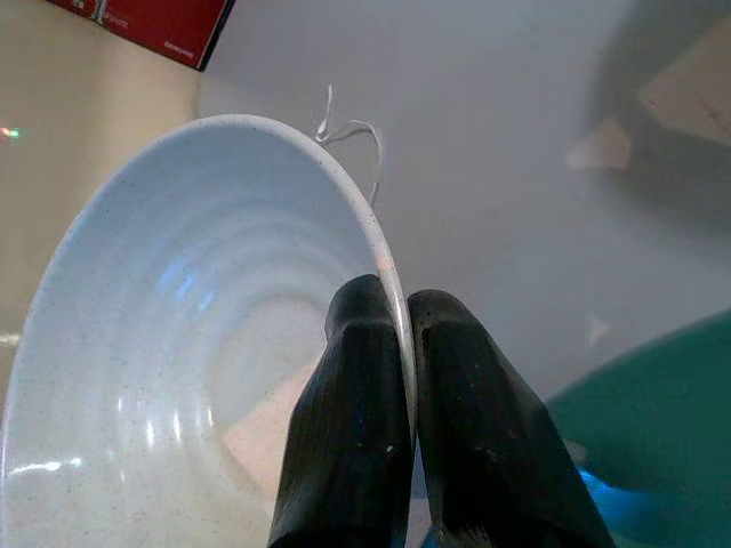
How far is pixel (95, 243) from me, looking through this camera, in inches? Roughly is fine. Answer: Approx. 6 inches
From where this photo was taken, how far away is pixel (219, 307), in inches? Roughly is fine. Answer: Approx. 7 inches
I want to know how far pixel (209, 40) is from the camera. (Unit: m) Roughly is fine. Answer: Approx. 0.55 metres
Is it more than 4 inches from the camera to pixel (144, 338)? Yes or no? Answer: Yes
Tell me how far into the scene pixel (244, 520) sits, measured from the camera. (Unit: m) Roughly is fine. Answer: Approx. 0.15 metres
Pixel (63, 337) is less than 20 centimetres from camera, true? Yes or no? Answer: Yes
